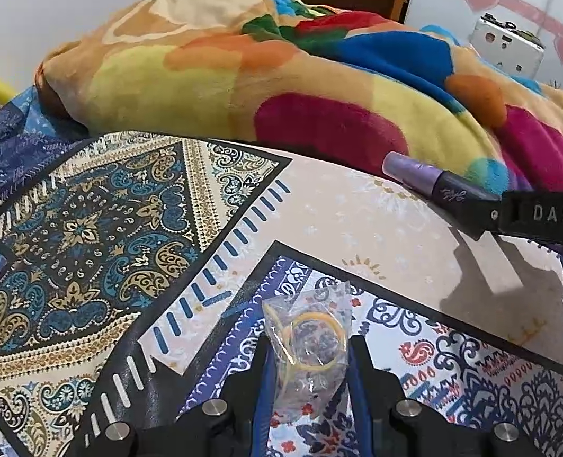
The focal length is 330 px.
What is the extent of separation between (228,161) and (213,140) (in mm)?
34

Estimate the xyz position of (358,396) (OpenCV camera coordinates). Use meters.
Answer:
(0.021, 0.047, 0.080)

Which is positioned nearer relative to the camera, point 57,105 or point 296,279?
point 296,279

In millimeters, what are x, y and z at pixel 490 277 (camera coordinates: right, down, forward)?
(126, 27, 165)

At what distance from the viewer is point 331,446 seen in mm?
103

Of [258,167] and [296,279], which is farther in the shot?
[258,167]

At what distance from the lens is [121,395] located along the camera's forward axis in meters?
0.111

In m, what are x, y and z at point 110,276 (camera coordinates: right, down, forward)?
(-0.092, 0.023, 0.156)

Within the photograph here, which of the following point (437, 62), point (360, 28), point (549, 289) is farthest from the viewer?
point (360, 28)

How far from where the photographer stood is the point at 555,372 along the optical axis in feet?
0.390

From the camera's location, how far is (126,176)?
219mm

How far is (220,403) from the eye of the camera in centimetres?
7.4

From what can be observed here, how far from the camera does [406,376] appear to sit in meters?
0.123

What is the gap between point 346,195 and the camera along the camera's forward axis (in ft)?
0.676

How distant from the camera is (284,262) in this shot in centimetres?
16.6

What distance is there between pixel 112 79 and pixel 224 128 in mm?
169

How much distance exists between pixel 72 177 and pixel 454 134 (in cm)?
32.5

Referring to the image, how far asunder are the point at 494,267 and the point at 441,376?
89 millimetres

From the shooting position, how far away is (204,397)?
0.377 ft

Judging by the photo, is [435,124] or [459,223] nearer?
[459,223]

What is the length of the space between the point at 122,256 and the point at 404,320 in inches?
6.03

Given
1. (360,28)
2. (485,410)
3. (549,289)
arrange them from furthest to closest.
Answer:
(360,28) → (549,289) → (485,410)

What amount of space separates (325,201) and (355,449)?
142 mm
